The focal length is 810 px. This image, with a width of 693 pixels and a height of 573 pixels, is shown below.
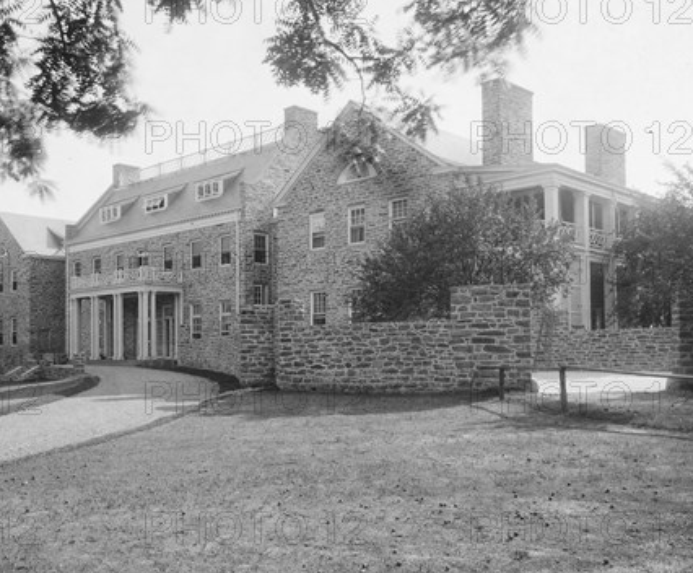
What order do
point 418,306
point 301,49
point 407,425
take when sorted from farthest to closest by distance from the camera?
point 418,306 > point 407,425 > point 301,49

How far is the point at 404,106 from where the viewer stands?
5574 mm

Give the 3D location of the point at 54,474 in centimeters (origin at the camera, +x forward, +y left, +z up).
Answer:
(981, 359, -231)

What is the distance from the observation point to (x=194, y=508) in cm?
755

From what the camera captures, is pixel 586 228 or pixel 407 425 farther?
pixel 586 228

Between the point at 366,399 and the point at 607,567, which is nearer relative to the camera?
the point at 607,567

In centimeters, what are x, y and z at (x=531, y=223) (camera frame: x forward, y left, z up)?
(2121, -479, 164)

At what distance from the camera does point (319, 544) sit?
6302mm

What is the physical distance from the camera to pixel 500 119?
27021 mm

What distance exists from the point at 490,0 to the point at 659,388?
556 inches

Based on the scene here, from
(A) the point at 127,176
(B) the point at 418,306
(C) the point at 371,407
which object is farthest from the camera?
(A) the point at 127,176

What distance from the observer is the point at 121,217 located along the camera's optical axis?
4264 centimetres

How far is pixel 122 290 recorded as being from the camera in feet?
123

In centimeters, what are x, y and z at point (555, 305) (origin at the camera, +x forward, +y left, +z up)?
(2437, -621, -55)

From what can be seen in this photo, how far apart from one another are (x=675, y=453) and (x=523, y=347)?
20.0 feet

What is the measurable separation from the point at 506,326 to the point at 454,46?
10743mm

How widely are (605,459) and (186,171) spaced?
35.0m

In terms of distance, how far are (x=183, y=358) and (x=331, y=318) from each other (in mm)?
8329

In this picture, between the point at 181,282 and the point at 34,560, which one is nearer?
the point at 34,560

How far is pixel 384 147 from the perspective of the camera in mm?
6376

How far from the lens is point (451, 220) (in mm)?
19998

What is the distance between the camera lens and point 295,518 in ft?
23.0

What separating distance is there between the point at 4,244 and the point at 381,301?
119 ft
